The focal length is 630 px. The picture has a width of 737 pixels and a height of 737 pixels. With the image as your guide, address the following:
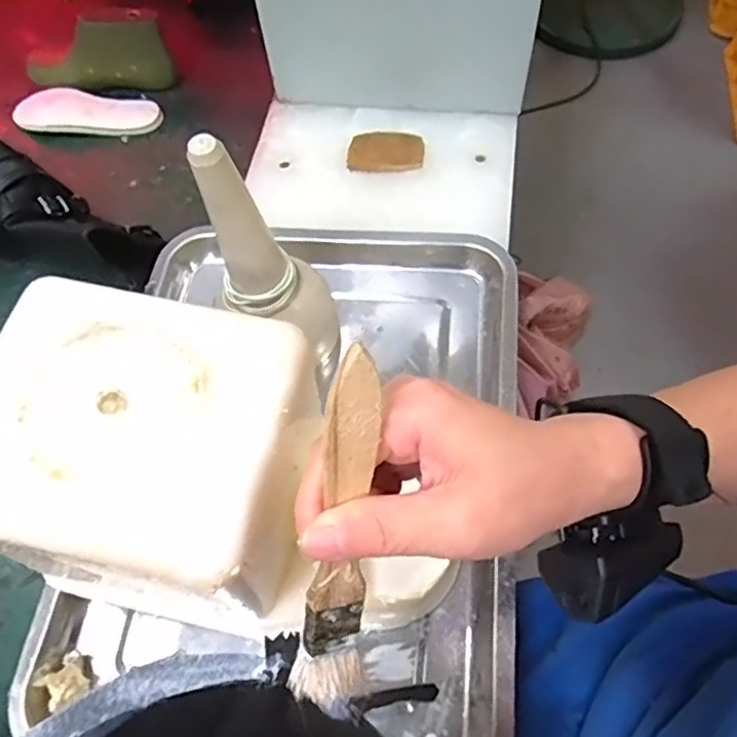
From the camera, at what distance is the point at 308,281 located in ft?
1.543

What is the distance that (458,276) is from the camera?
1.662ft

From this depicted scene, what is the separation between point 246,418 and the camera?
28.5 cm

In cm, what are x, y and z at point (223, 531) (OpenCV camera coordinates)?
(-6.1, 6.8, 26.4)

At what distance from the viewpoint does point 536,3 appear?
518 mm

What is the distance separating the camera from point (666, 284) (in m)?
1.514

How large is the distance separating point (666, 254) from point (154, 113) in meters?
1.307

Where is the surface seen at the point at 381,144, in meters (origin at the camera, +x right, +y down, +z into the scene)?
(0.012, -0.207, 0.585)

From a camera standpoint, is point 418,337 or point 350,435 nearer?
point 350,435

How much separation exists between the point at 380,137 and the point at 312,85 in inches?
3.44

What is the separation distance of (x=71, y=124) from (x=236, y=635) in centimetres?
58.1

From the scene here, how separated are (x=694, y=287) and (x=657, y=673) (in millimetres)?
1317

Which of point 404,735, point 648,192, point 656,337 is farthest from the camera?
point 648,192

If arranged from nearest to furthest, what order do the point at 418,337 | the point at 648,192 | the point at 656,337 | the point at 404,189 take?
the point at 418,337 → the point at 404,189 → the point at 656,337 → the point at 648,192

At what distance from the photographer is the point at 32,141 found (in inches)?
28.00

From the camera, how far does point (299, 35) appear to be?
572 millimetres

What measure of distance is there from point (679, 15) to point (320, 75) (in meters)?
1.890

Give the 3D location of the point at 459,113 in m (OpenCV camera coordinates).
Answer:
(0.087, -0.246, 0.609)

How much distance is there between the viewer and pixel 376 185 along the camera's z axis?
0.570 meters

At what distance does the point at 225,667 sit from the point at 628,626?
301 millimetres

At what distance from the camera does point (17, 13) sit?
737 mm

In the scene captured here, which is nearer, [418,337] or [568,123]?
[418,337]

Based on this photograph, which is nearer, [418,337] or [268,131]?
[418,337]
